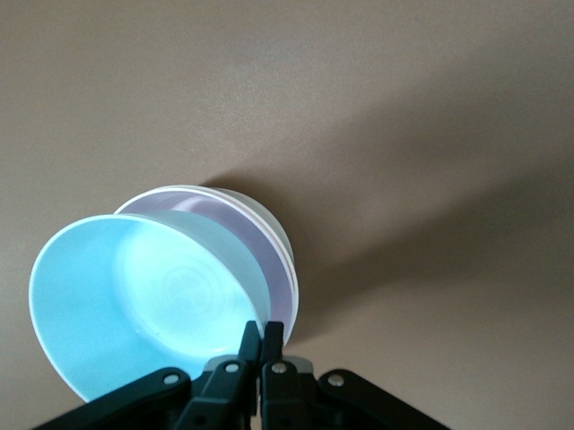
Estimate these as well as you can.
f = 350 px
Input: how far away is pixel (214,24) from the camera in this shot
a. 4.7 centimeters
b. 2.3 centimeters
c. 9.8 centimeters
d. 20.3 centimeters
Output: d
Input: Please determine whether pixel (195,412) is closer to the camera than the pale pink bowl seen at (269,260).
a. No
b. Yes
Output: b
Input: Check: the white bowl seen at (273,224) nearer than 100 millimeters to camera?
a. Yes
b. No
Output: b
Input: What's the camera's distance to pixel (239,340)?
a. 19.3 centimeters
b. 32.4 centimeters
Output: a
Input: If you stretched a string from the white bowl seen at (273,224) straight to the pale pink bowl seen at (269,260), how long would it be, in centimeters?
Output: 2.3 centimeters
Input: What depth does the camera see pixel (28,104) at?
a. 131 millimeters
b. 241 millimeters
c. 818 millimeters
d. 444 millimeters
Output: b
